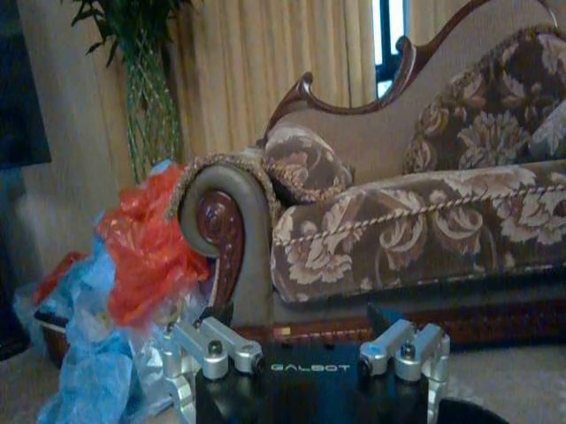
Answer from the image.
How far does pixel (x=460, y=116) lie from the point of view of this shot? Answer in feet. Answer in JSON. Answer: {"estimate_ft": 4.5}
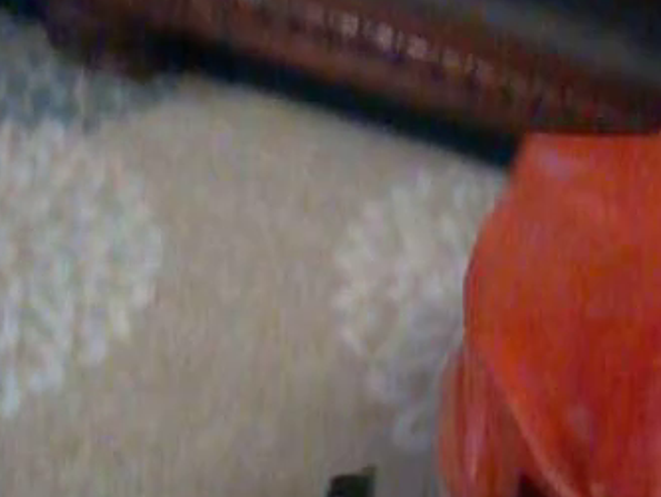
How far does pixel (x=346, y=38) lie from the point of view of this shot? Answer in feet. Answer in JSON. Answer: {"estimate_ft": 2.4}
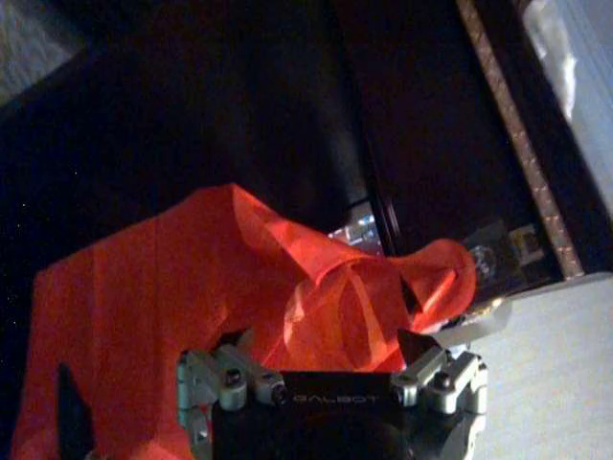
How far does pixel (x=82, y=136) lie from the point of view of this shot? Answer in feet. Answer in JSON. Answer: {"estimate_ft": 1.7}
